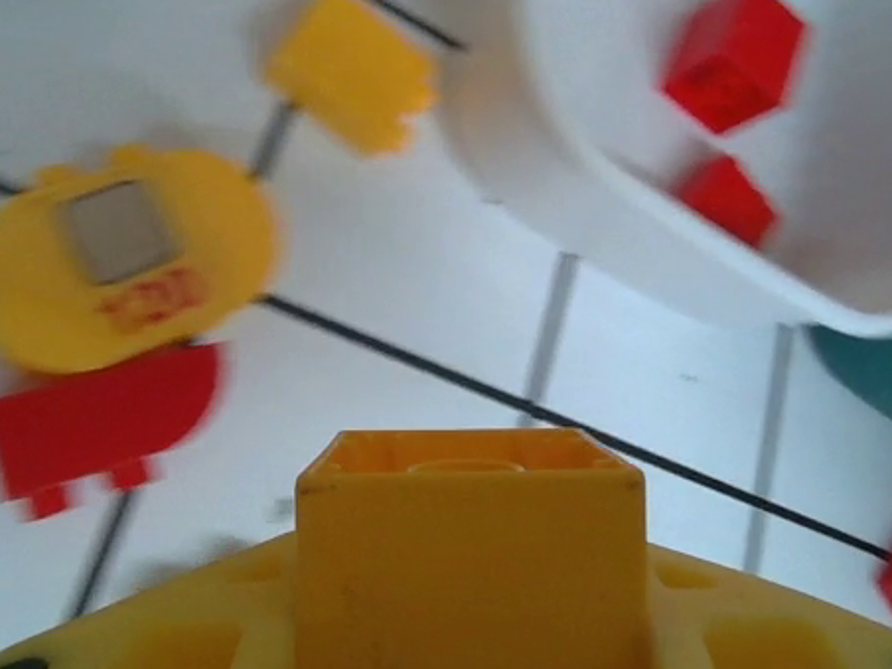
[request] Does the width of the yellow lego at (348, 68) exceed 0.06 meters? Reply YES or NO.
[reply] NO.
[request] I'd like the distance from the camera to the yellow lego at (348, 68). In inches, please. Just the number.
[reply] 8
